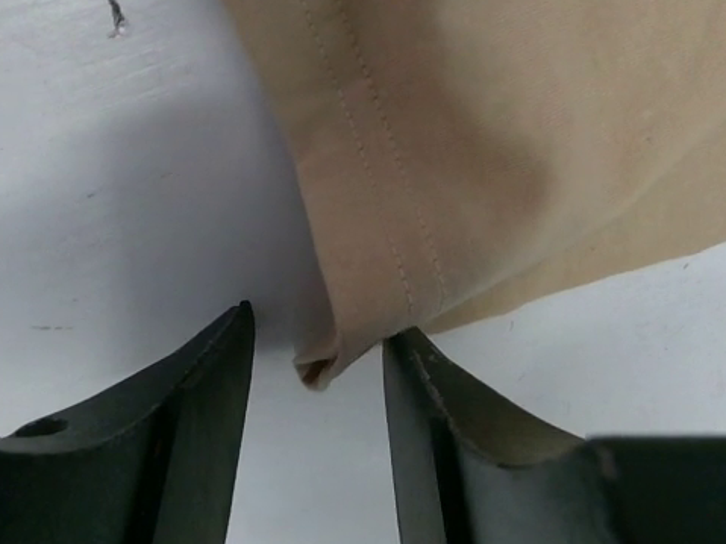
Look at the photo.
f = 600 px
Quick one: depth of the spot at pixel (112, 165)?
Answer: 127 millimeters
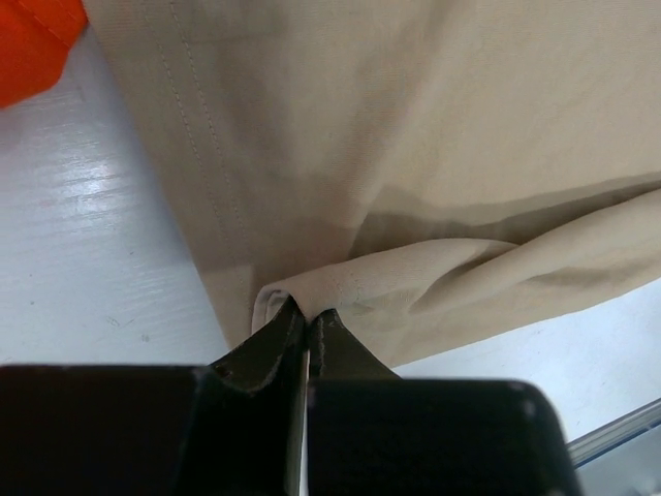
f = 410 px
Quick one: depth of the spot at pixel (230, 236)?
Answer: 153 millimeters
